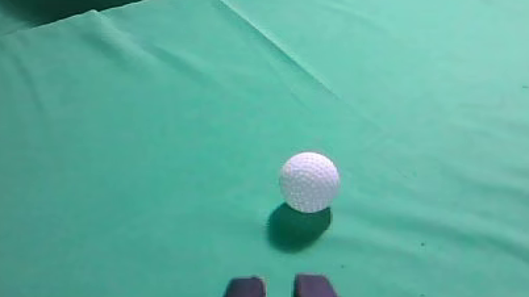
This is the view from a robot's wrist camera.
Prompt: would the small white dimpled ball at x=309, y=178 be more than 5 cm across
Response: no

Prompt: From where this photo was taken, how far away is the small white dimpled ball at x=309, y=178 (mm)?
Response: Its depth is about 406 mm.

